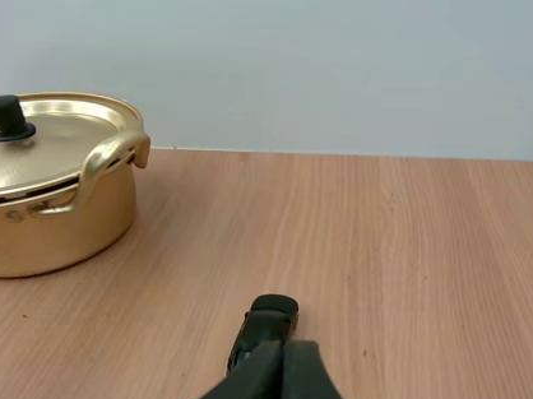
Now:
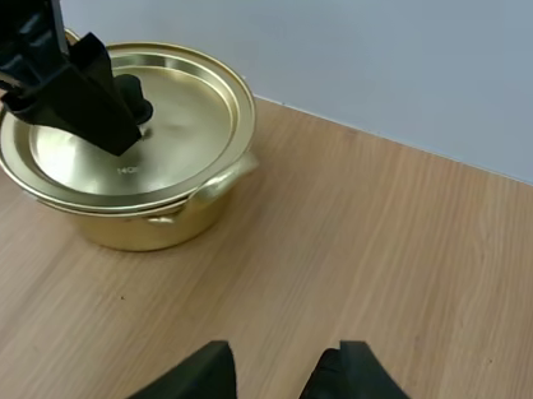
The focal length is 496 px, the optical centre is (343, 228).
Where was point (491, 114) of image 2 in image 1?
[360, 95]
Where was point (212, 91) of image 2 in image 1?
[95, 117]
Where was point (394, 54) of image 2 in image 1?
[261, 64]
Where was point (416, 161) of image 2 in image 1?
[310, 161]
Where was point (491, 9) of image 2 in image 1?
out of view
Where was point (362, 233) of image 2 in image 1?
[273, 217]
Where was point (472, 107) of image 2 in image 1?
[342, 95]
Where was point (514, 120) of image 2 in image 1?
[381, 95]
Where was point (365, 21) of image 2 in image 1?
[228, 39]
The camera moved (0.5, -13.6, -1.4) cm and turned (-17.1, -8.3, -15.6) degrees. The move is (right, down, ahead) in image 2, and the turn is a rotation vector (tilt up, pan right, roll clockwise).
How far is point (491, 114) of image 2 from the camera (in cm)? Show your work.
Match in image 1: (360, 95)
Lens distortion: small
Corrected for the turn = (360, 95) rotated by (17.1, 8.3, 15.6) degrees = (504, -64)
Parallax in y = -64 − 114 = -178 px
Pixels from centre = -64 − 228 = -292 px
Depth = (focal length × move down − pixels from centre × move ahead) / parallax = (496 × (-13.6) − (-292) × (-1.4)) / (-178) = (-6745.6 − 408.8) / (-178) = -7154.4 / (-178) = 40.2 cm
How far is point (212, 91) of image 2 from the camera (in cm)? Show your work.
Match in image 1: (95, 117)
Lens distortion: small
Corrected for the turn = (95, 117) rotated by (17.1, 8.3, 15.6) degrees = (214, -103)
Parallax in y = -103 − 91 = -194 px
Pixels from centre = -103 − 228 = -331 px
Depth = (focal length × move down − pixels from centre × move ahead) / parallax = (496 × (-13.6) − (-331) × (-1.4)) / (-194) = (-6745.6 − 463.4) / (-194) = -7209 / (-194) = 37.2 cm
